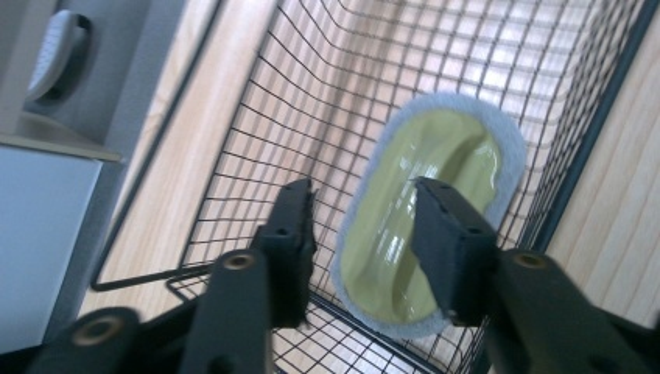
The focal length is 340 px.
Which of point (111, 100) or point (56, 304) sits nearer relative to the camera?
point (56, 304)

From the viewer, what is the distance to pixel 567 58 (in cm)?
18.1

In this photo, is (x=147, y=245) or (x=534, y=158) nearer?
(x=534, y=158)

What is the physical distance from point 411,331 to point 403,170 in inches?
3.25

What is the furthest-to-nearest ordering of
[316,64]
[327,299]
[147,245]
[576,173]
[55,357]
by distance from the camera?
[147,245]
[316,64]
[327,299]
[576,173]
[55,357]

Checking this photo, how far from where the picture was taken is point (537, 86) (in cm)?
18.6

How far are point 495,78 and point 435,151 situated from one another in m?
0.067

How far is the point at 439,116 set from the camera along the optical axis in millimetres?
177

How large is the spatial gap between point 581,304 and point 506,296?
0.012 m

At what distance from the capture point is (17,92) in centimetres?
94.9

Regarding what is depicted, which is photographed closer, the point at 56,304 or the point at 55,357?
the point at 55,357

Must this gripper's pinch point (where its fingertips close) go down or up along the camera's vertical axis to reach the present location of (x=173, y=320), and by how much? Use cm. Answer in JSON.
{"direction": "down", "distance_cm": 1.8}

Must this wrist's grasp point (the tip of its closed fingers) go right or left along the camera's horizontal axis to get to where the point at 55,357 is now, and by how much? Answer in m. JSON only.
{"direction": "left", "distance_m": 0.051}

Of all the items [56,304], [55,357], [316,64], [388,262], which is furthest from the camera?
[56,304]

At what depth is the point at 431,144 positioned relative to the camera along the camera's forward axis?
17.2 cm

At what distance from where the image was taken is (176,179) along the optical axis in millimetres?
300

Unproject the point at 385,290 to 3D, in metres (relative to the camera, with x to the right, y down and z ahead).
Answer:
(0.029, 0.054, 0.177)

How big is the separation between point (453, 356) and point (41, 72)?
177.0 cm

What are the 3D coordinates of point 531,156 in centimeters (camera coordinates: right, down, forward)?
(11.1, -1.7, 18.5)

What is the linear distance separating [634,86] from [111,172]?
1.382 metres

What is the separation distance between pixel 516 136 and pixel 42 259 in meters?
1.375

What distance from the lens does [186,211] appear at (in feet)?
0.957

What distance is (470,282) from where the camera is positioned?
79 mm

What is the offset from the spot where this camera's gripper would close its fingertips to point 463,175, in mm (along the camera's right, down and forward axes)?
(56, -13, 52)

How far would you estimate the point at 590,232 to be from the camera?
17.1 centimetres

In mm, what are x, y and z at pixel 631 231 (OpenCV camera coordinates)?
(147, 22, 164)

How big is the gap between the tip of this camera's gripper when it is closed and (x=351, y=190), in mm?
113
